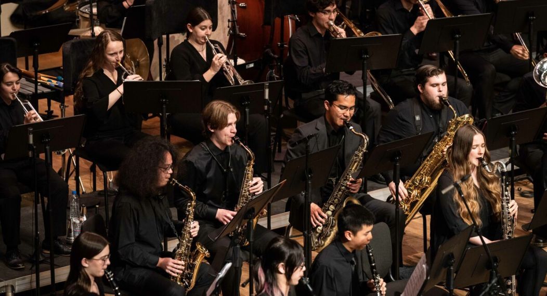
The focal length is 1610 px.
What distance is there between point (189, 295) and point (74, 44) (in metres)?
3.00

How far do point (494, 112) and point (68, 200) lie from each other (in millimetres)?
5043

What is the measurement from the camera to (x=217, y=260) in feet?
31.5

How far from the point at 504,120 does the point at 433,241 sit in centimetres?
106

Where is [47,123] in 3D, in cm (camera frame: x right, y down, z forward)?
(-129, -14, 923)

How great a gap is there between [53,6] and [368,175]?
10.4 meters

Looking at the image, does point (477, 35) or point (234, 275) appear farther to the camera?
point (477, 35)

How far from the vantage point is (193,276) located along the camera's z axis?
9289 mm

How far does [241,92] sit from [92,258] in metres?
3.17

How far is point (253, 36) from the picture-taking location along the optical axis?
15.6 meters

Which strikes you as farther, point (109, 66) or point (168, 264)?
point (109, 66)

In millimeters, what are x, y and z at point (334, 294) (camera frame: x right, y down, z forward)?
(326, 787, 8664)

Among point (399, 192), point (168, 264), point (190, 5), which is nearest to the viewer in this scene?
point (168, 264)

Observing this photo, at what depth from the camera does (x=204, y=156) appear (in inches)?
398

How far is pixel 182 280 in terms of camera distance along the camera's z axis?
9250mm

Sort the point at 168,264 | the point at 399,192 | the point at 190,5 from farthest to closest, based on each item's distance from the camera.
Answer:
the point at 190,5 → the point at 399,192 → the point at 168,264

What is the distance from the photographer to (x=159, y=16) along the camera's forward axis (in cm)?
1218

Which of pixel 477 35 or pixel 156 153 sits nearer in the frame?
pixel 156 153

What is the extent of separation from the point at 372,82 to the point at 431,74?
2.05 m

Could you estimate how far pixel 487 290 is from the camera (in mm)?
7594

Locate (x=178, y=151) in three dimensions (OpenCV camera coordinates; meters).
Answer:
(-0.57, 0.02, 9.57)

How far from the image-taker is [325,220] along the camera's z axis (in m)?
10.6

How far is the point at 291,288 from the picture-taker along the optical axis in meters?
8.41
